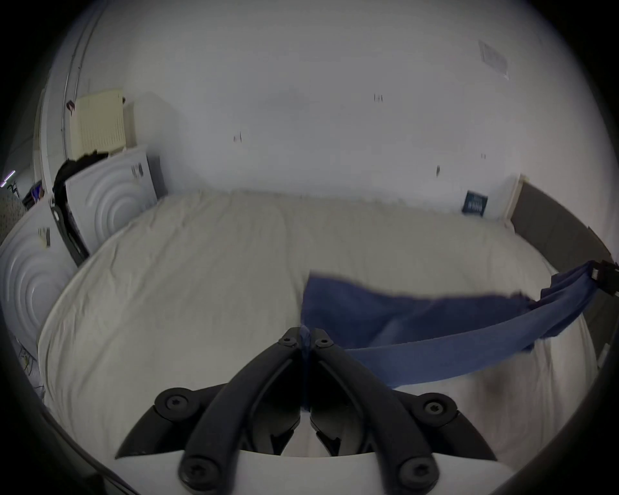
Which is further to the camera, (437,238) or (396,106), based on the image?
(396,106)

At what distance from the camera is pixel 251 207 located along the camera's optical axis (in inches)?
24.70

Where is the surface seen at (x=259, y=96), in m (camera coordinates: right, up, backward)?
(-0.228, 0.684, -0.622)

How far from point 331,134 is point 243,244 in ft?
1.999

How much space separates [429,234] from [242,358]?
609mm

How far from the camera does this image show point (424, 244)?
465mm

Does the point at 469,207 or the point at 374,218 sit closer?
the point at 374,218

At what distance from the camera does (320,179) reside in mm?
828

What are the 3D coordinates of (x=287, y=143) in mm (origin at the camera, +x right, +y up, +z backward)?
(-102, 479, -747)

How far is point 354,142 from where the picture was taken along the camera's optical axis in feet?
2.310

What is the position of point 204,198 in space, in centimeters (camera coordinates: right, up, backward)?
(-47.9, 23.0, -72.8)

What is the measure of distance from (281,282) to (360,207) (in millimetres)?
460

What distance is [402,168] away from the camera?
2.394ft

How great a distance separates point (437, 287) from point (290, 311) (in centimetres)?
30.9

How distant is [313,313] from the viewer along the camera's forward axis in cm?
28.0

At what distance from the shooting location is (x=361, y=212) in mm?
630

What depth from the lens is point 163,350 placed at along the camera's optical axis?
8.05 inches

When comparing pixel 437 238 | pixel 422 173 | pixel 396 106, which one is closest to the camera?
pixel 437 238

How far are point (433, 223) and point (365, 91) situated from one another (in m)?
0.610

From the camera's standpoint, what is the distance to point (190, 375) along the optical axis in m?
0.186

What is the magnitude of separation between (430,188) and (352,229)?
0.580 metres

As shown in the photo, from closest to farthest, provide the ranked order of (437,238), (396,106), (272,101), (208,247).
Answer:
(208,247) < (437,238) < (396,106) < (272,101)
